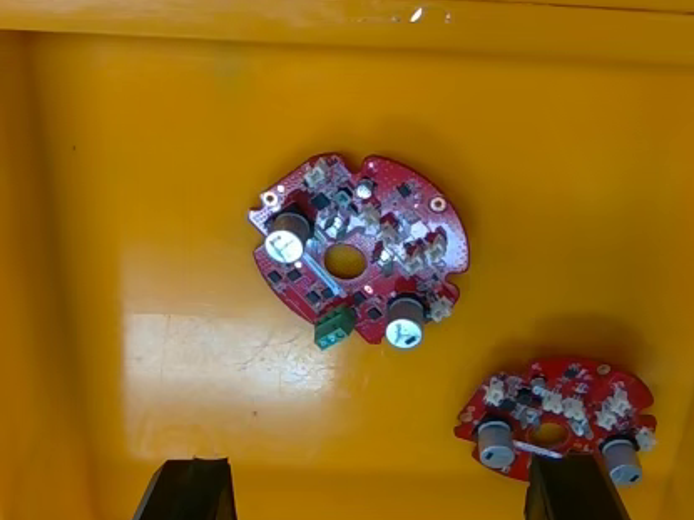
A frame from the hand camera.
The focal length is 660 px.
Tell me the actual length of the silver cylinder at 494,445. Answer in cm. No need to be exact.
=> 2 cm
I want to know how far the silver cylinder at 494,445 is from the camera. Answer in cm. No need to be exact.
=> 30 cm
